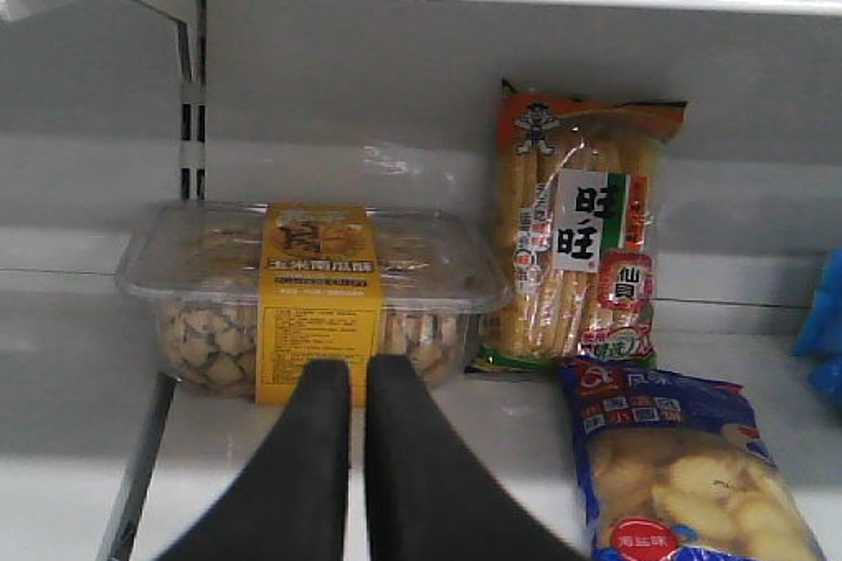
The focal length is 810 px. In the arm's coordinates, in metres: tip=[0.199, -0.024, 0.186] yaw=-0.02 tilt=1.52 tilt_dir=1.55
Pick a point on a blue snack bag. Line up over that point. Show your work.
Blue snack bag: at (692, 479)
Where the gripper would land: (353, 417)
Error right in the image ~ 0.187 m
Error up in the image ~ 0.228 m, ignoring height (the point only appears below the landing spot because of the viewpoint)
Image right, in the arm's axes = (cos(yaw), sin(yaw)) = (cos(-0.02), sin(-0.02)) = (1.000, -0.020)
Image up, in the arm's axes = (-sin(yaw), cos(yaw)) = (0.020, 1.000)
Move = error right * image right + error up * image up = 0.187 * (1.000, -0.020) + 0.228 * (0.020, 1.000) = (0.192, 0.224) m
New position = tip + move = (0.199, -0.024) + (0.192, 0.224) = (0.391, 0.200) m
Distance to move = sqrt(0.192**2 + 0.224**2) = 0.295 m
Already lined up (within 0.02 m)? 0.295 >= 0.02, so no
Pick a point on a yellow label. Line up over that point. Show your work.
Yellow label: at (316, 292)
Where the gripper would land: (353, 417)
Error right in the image ~ -0.009 m
Error up in the image ~ 0.315 m
Image right, in the arm's axes = (cos(yaw), sin(yaw)) = (cos(-0.02), sin(-0.02)) = (1.000, -0.020)
Image up, in the arm's axes = (-sin(yaw), cos(yaw)) = (0.020, 1.000)
Move = error right * image right + error up * image up = -0.009 * (1.000, -0.020) + 0.315 * (0.020, 1.000) = (-0.003, 0.315) m
New position = tip + move = (0.199, -0.024) + (-0.003, 0.315) = (0.196, 0.291) m
Distance to move = sqrt((-0.003)**2 + 0.315**2) = 0.315 m
Already lined up (within 0.02 m)? 0.315 >= 0.02, so no
